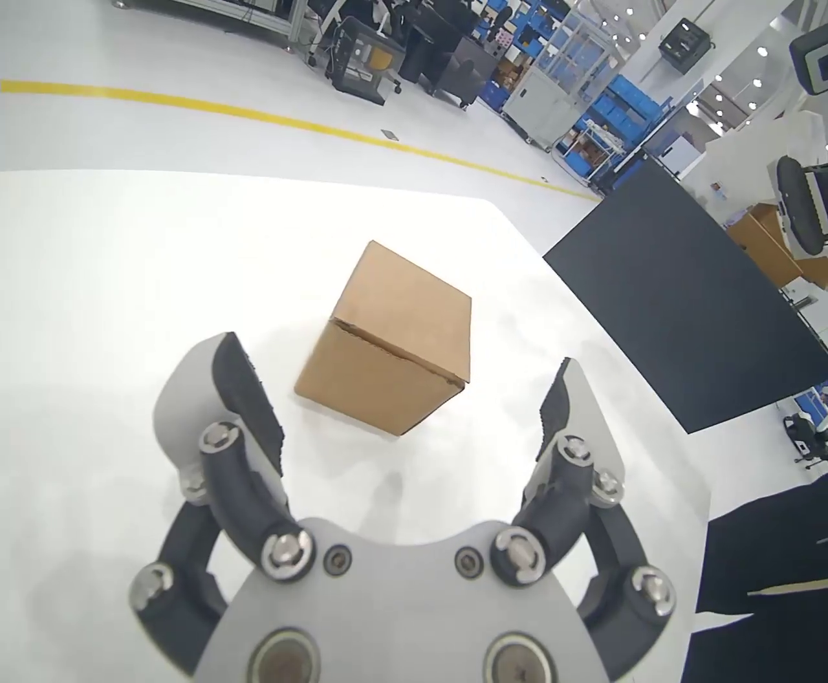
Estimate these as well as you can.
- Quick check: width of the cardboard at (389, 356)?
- Around 8.0 cm across.
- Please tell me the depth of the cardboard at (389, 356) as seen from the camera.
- 16.5 cm or so.
